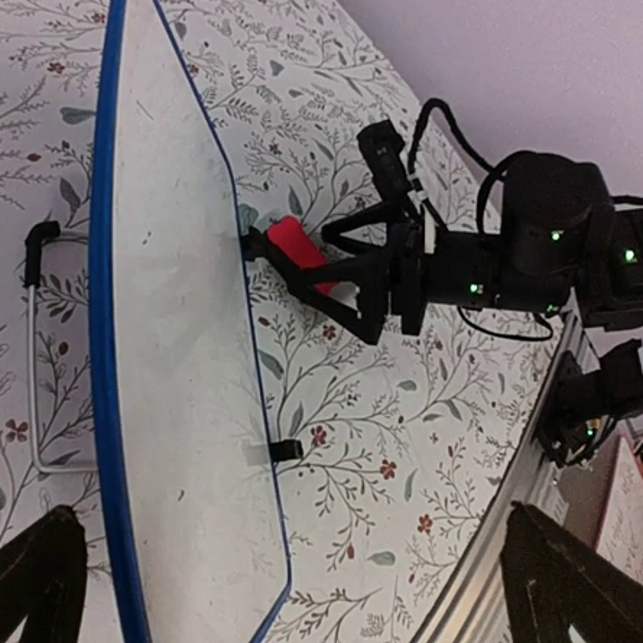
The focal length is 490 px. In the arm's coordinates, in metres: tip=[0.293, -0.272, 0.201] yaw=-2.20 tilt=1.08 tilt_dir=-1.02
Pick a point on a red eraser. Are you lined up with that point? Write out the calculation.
Red eraser: pixel (286, 234)
Going straight down, the gripper lands at: (188, 536)
Error right in the picture ≈ 0.115 m
Error up in the picture ≈ 0.227 m
Picture right, in the arm's axes = (cos(yaw), sin(yaw)) = (cos(-2.20), sin(-2.20)) = (-0.589, -0.808)
Picture up, in the arm's axes = (-sin(yaw), cos(yaw)) = (0.808, -0.589)
Move = error right × picture right + error up × picture up = 0.115 × (-0.589, -0.808) + 0.227 × (0.808, -0.589) = (0.116, -0.227) m
Target = tip + move = (0.293, -0.272) + (0.116, -0.227) = (0.409, -0.499) m
Distance to move = √(0.116² + (-0.227)²) = 0.255 m
Lined up (within 0.02 m)? 0.255 ≥ 0.02, so no
